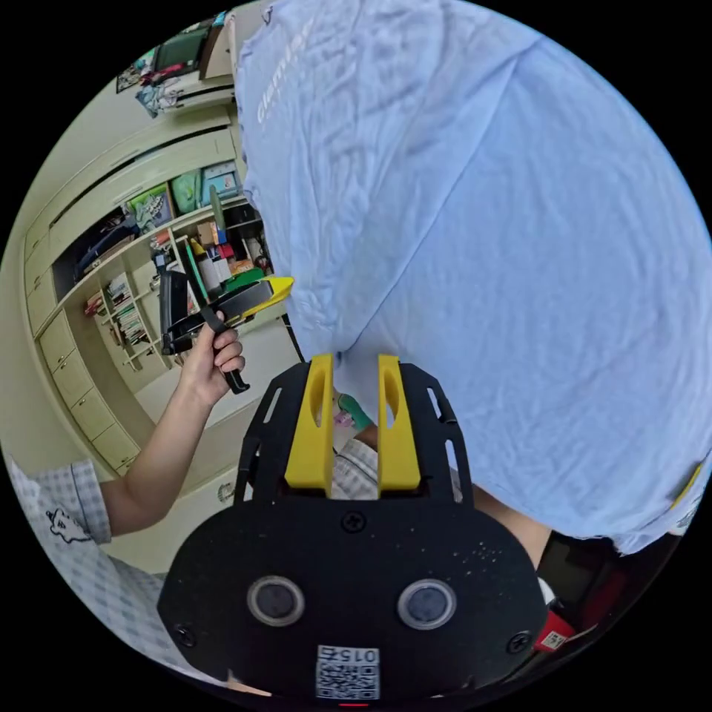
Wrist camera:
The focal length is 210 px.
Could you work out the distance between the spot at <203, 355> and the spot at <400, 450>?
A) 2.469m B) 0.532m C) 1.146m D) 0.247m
D) 0.247m
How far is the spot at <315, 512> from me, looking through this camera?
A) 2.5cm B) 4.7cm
B) 4.7cm
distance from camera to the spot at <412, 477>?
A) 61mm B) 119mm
A) 61mm
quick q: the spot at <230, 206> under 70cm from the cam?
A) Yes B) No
B) No
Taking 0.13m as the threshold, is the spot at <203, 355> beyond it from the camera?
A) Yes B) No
A) Yes
